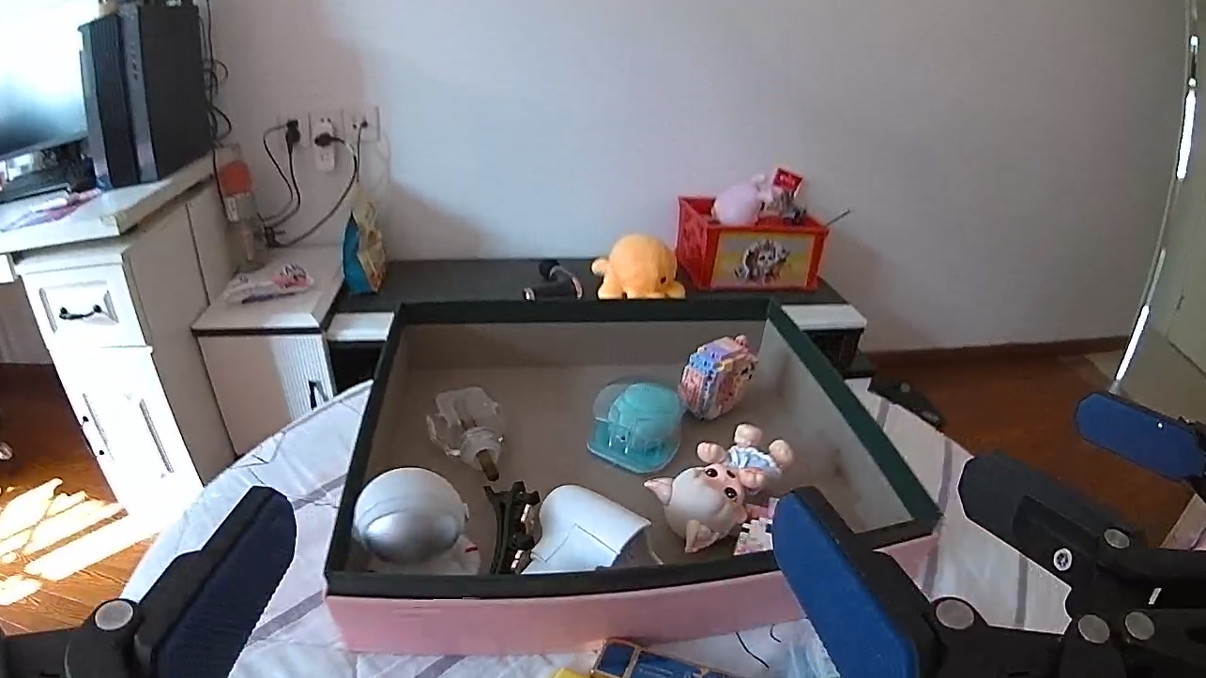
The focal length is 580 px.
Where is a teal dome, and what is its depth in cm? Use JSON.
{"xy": [637, 426], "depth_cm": 32.4}
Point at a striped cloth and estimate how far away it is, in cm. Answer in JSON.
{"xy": [318, 655], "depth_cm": 21.7}
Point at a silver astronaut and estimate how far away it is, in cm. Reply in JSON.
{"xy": [407, 524], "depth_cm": 22.2}
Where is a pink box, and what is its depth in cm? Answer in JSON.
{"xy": [543, 613], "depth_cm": 21.0}
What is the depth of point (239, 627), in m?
0.079
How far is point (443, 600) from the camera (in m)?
0.203
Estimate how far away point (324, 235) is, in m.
1.364
